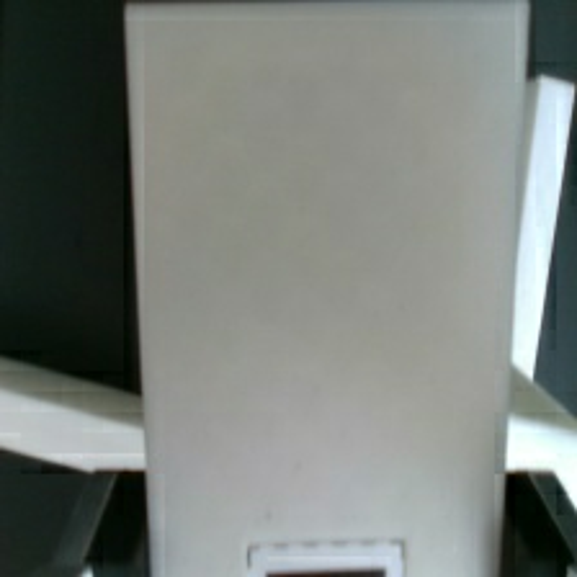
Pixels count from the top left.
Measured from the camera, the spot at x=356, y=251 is 70 millimeters away.
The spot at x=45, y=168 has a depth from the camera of 255 millimeters.
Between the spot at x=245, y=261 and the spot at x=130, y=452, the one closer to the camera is the spot at x=245, y=261.
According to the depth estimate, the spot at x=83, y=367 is 267 millimeters from the camera.
